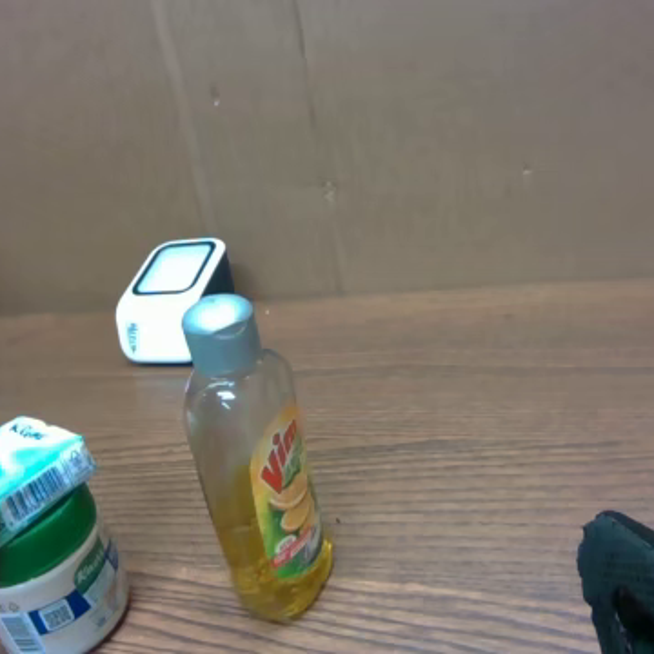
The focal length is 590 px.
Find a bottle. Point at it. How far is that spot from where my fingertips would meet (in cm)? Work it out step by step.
Where the fingertips would meet: at (300, 540), depth ≈ 9.5 cm
Bottle: at (244, 433), depth ≈ 25.5 cm
Ahead = object depth - fingertip depth = 25.5 - 9.5 = 16.0 cm
Right of the fingertips ≈ -2.5 cm
Down from the fingertips ≈ 1.2 cm
Total distance = √(ahead² + right² + down²) = √(16.0² + (-2.5)² + 1.2²) = 16.2 cm
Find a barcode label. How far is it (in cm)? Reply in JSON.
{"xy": [13, 624], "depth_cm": 27.5}
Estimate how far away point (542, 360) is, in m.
0.463
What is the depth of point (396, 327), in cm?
55.9
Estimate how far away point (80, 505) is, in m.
0.285
